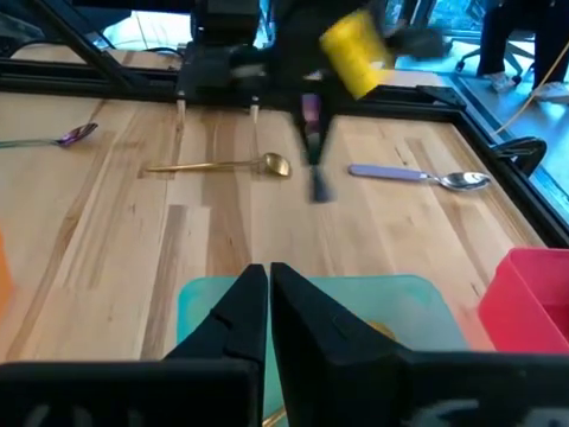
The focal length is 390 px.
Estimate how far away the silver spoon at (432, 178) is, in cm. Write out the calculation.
True size ≈ 17.3 cm
Edges: (349, 173), (489, 183)
Size in the image = √((489 − 349)² + (183 − 173)²) = 140 px
Distance = focal length × true size / size in the image = 390 × 17.3 / 140 = 48.2 cm
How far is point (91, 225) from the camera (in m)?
0.39
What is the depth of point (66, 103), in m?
0.56
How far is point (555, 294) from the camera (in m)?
0.34
